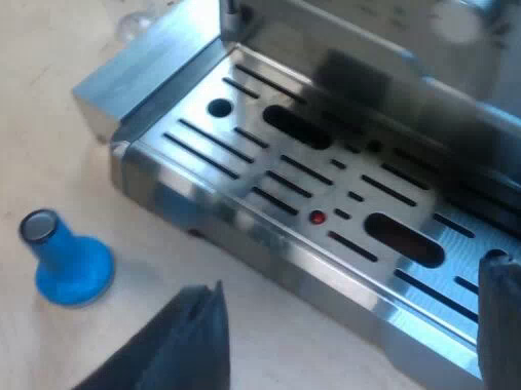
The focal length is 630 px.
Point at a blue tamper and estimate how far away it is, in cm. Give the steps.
Position in the image: (63, 262)
Opposite edges: (40, 293), (78, 234)
Apparent span = √((78 - 40)² + (293 - 234)²) = 70 px
Real span ≈ 4.4 cm
Depth = focal length · real span / apparent span = 630 · 4.4 / 70 = 39.6 cm
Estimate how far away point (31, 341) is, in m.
0.412
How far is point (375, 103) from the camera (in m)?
0.441
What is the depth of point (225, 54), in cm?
48.2
